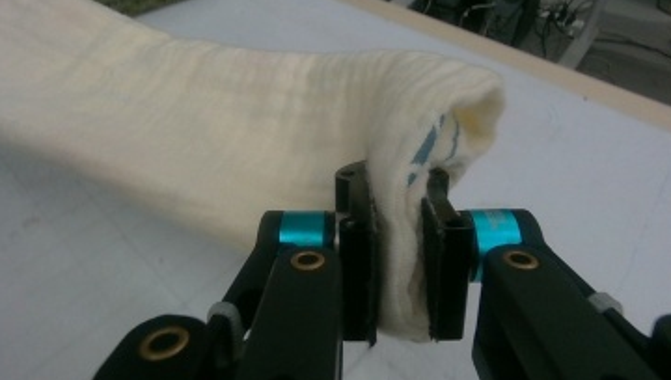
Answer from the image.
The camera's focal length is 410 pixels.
### Please determine whether the spot at pixel x=561, y=354 is closer to the camera than the spot at pixel x=513, y=12.
Yep.

### Depth to the spot at pixel x=442, y=263, please. Measure in cm. Roughly is fine.
8 cm.

### What is the depth value of the spot at pixel x=45, y=185 (cm)? Roughly is fine.
25 cm.

### Please identify which of the spot at pixel x=494, y=23 and the spot at pixel x=506, y=302 is nearest the camera.
The spot at pixel x=506, y=302.

### Estimate how far the spot at pixel x=442, y=263 lies from the spot at pixel x=513, y=12 in the physical scene. Measure in cm. Roughly is fine.
172 cm.

### How far is the spot at pixel x=45, y=185 from the spot at pixel x=561, y=354 (cm)? Roughly is fine.
29 cm.

### What's the range from the camera to the spot at pixel x=82, y=272 (cm)? Roughly is fine.
21 cm.

### In the actual world, the spot at pixel x=494, y=23 is how far from the spot at pixel x=82, y=272 (cm)? Roughly is fine.
170 cm.

